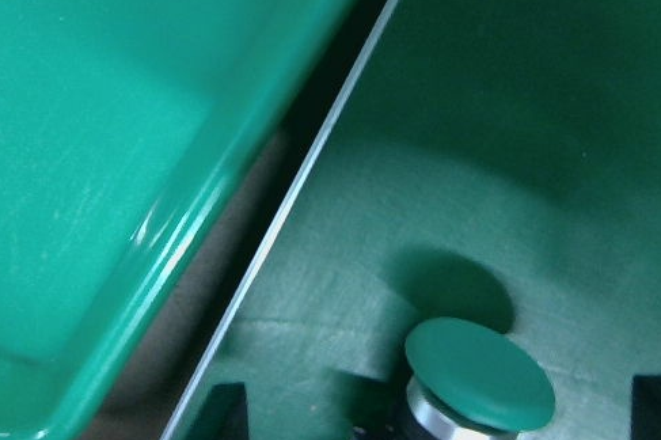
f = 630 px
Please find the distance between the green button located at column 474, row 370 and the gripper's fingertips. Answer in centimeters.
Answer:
1.3 centimeters
